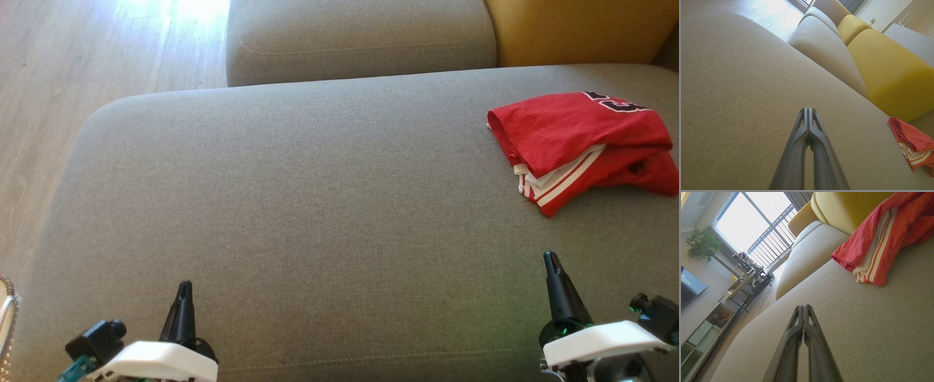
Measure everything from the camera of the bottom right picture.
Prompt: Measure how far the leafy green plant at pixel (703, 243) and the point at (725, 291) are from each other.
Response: 121 centimeters

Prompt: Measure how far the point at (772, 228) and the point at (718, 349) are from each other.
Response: 309 centimeters

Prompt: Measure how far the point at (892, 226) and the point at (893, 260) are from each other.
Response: 5 centimeters

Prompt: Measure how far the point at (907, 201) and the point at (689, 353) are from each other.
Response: 269 centimeters

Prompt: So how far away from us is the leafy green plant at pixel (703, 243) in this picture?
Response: 285 centimeters

